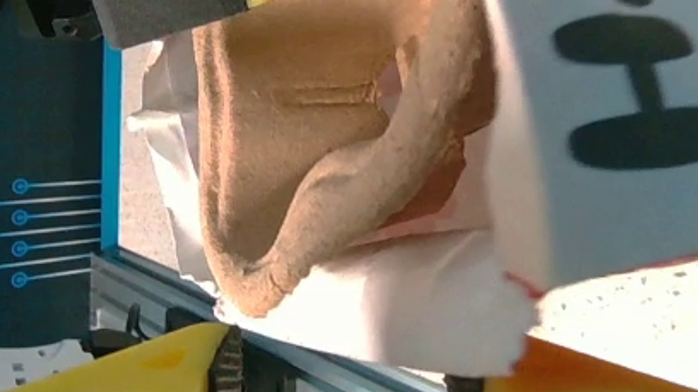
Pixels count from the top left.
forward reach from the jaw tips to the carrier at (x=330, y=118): 0.065 metres
